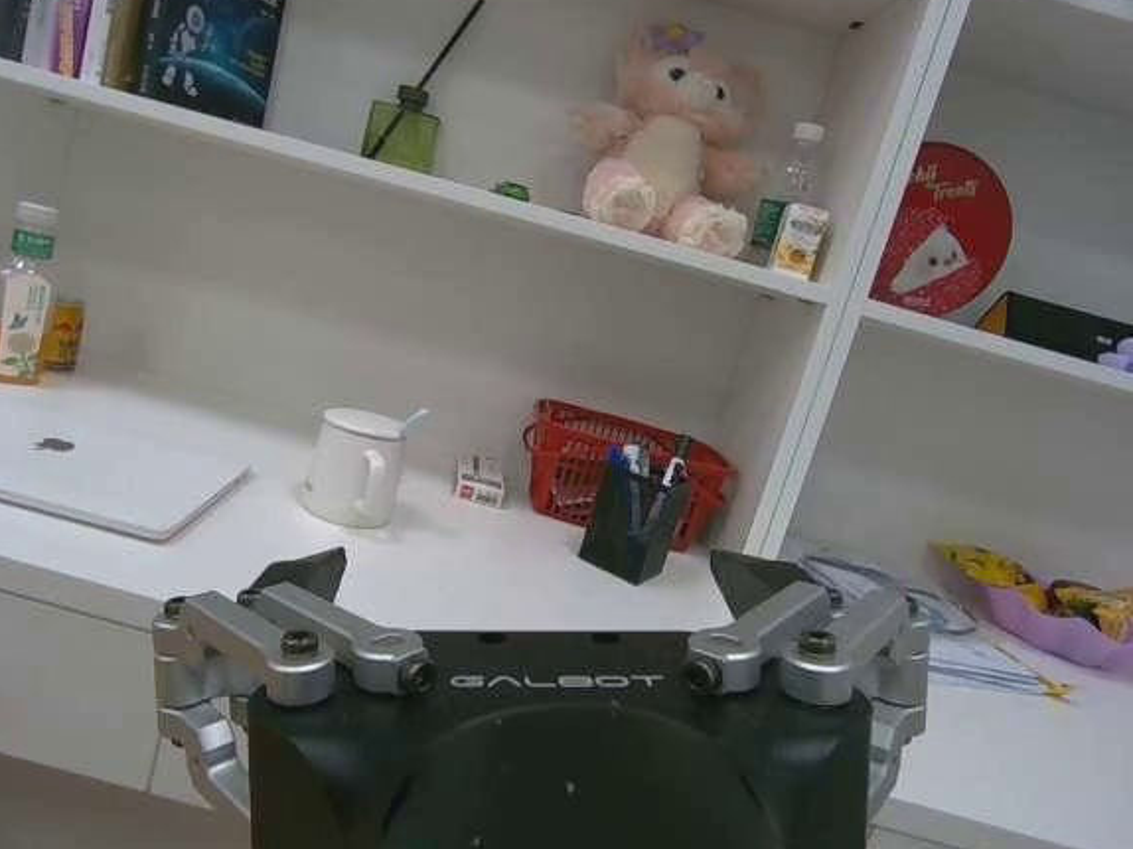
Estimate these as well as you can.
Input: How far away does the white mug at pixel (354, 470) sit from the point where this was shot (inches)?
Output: 28.5
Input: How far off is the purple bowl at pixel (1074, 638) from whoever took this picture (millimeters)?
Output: 904
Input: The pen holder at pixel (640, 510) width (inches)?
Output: 3.3
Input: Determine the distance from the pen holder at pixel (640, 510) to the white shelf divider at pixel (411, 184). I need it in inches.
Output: 15.5
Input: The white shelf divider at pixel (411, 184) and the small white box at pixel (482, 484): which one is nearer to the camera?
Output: white shelf divider
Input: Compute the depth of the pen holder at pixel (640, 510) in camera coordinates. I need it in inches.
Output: 31.0
